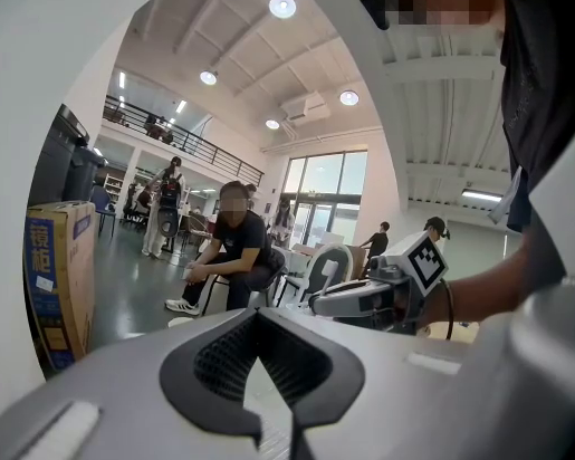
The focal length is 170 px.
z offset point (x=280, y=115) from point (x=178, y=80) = 2.44 m
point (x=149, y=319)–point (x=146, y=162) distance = 5.74 m
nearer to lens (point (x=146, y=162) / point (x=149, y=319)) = Point (x=149, y=319)
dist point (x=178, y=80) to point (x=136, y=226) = 5.01 m
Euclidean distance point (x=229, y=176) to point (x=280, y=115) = 3.35 m
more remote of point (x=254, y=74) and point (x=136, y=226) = Point (x=254, y=74)
